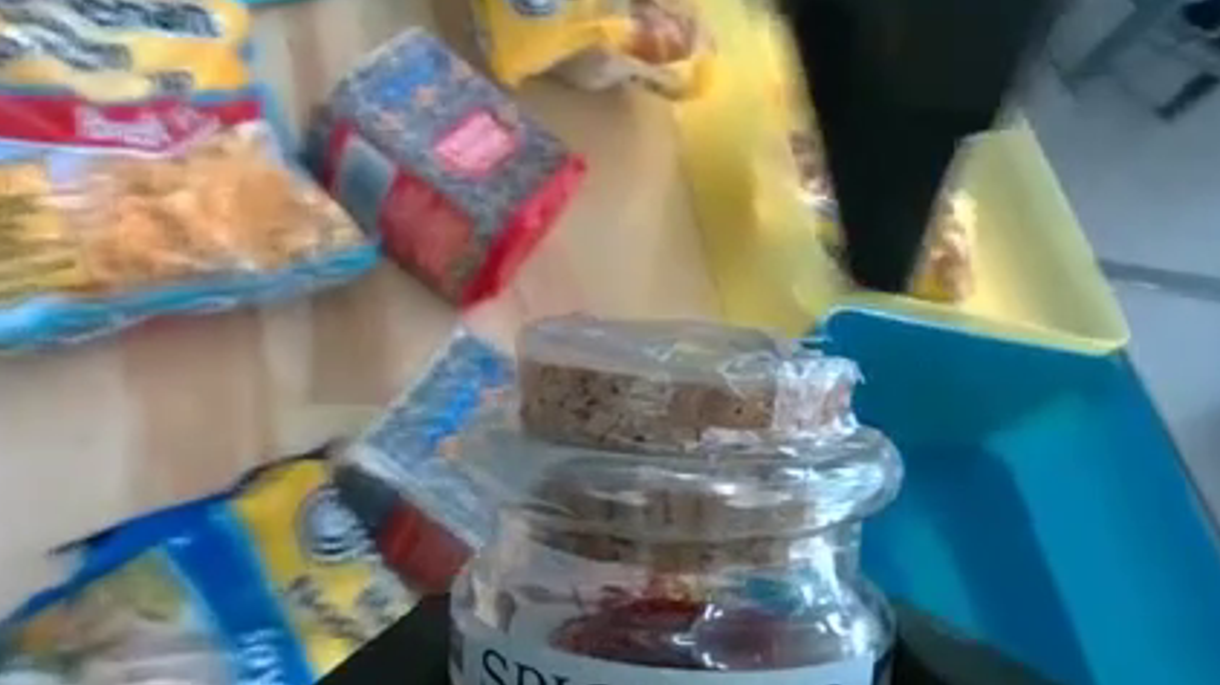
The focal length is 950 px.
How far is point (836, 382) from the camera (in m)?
0.078
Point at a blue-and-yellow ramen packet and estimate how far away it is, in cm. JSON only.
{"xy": [215, 608], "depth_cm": 23.6}
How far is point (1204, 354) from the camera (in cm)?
259.7
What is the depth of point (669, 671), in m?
0.070
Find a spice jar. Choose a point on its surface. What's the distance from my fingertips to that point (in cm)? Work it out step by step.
Where the fingertips would meet: at (672, 645), depth ≈ 10.9 cm
Spice jar: at (672, 614), depth ≈ 7.3 cm
Forward = object depth - fingertip depth = 7.3 - 10.9 = -3.6 cm
Right of the fingertips ≈ -0.4 cm
Down from the fingertips ≈ -0.9 cm
Total distance = √(forward² + right² + down²) = √((-3.6)² + (-0.4)² + (-0.9)²) = 3.7 cm
